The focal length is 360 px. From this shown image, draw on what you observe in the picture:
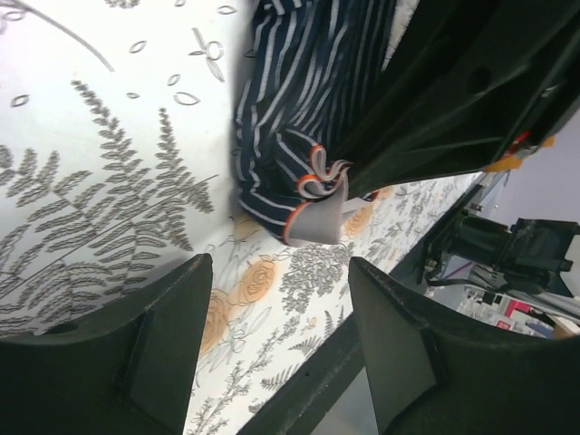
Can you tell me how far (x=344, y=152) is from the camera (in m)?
0.176

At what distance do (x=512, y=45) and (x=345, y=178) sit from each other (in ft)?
0.256

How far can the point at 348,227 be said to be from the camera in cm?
26.1

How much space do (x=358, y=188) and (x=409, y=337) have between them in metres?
0.104

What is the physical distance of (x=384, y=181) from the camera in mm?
178

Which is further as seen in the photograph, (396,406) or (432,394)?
(396,406)

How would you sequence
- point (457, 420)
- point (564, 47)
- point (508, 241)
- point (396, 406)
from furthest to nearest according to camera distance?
point (508, 241), point (564, 47), point (396, 406), point (457, 420)

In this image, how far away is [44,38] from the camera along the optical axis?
9.2 centimetres

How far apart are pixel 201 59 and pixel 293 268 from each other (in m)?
0.135

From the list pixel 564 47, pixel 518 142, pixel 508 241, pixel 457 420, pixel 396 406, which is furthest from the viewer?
pixel 508 241

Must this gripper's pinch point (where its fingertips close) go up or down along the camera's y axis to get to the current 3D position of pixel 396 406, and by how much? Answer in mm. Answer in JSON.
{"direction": "down", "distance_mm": 29}

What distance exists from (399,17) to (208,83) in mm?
145

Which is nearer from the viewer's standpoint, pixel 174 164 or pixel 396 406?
pixel 396 406

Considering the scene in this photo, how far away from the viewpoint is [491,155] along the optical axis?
0.170 metres

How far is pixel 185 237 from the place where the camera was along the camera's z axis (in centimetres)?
15.0

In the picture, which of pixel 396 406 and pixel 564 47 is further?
pixel 564 47

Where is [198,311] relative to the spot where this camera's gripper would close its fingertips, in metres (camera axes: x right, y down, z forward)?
(-0.029, 0.015, -0.020)

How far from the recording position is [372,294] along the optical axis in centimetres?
11.1

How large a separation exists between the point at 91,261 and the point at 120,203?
0.074 feet

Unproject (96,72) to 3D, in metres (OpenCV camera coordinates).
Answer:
(-0.055, -0.044, 0.104)

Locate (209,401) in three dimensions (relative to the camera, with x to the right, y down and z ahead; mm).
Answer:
(-42, 104, 205)

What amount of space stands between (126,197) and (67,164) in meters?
0.022

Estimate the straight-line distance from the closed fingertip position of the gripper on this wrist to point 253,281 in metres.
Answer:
0.052

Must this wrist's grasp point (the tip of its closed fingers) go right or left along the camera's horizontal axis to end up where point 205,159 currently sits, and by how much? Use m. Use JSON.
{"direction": "left", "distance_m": 0.030}

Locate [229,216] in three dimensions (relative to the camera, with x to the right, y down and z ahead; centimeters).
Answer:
(-2.5, -0.2, 16.5)

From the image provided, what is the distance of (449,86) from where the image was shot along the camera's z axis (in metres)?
0.138

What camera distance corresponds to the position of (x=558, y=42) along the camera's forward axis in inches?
4.61
